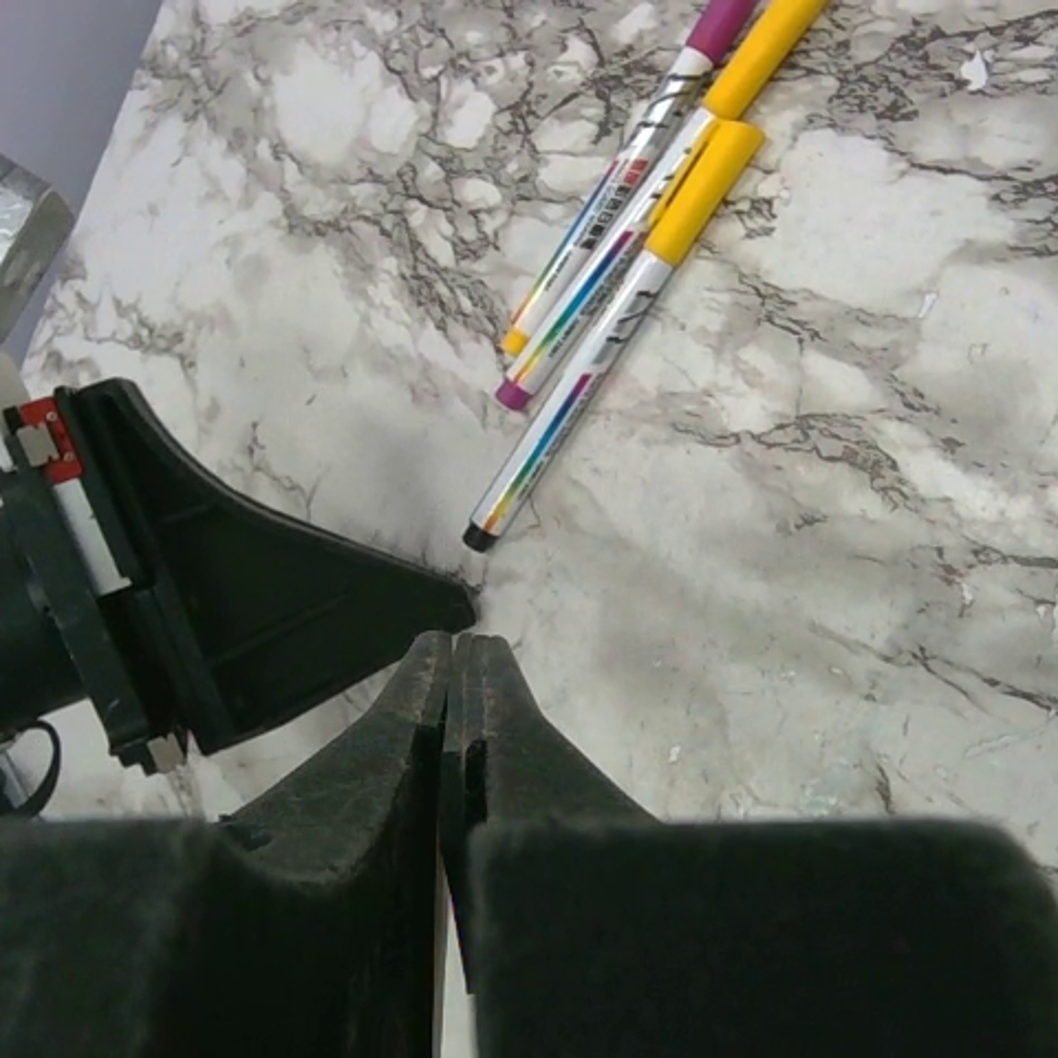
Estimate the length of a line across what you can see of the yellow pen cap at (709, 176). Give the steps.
Actual size ~ 4.0 cm
Edge pixels: (657, 254), (745, 125)
Size in the image = sqrt((745 - 657)**2 + (254 - 125)**2) = 156 px
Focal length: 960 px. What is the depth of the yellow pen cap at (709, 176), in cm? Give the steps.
Depth = focal length * actual size / size in the image = 960 * 4.0 / 156 = 24.6 cm
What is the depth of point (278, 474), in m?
0.37
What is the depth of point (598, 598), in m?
0.27
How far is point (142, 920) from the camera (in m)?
0.03
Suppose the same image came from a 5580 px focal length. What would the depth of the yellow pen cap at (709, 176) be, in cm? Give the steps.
Depth = focal length * actual size / size in the image = 5580 * 4.0 / 156 = 143.1 cm
